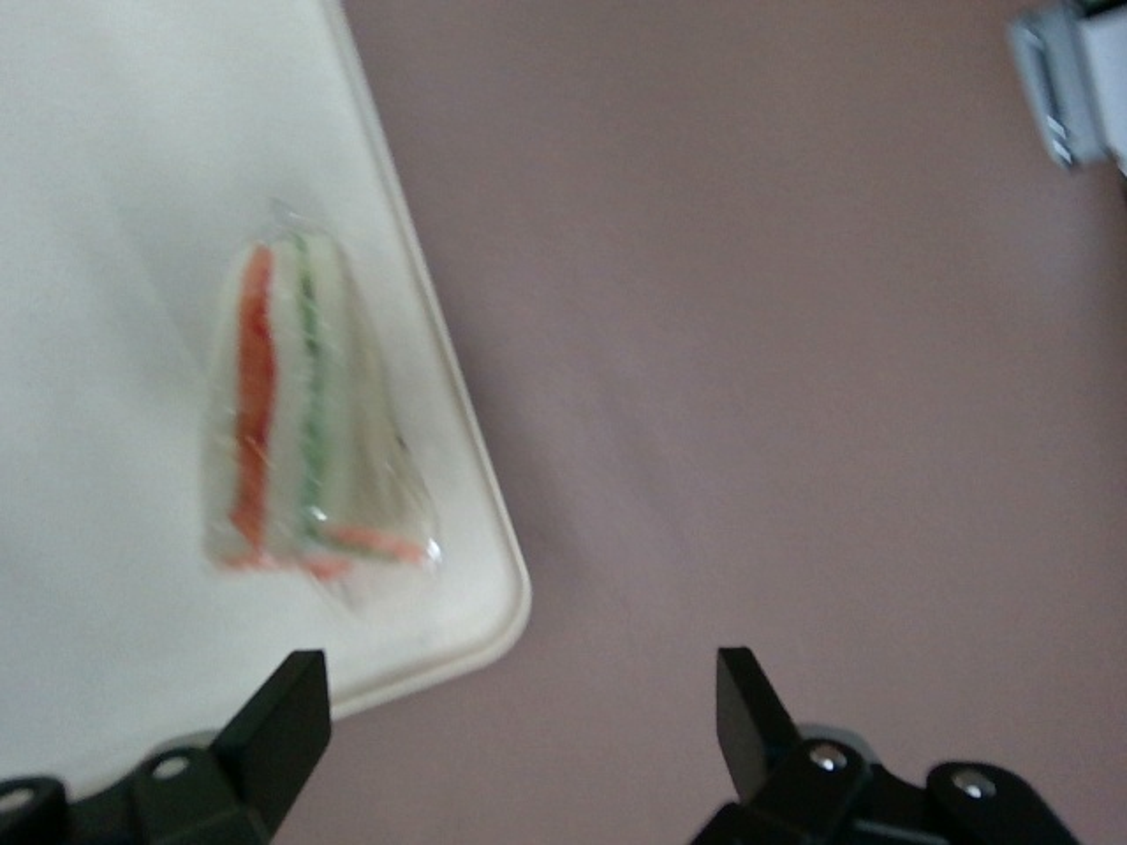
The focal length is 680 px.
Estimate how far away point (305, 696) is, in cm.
13.0
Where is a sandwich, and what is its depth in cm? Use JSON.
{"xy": [309, 425], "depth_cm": 23.2}
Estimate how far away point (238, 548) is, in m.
0.235
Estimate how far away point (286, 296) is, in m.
0.238
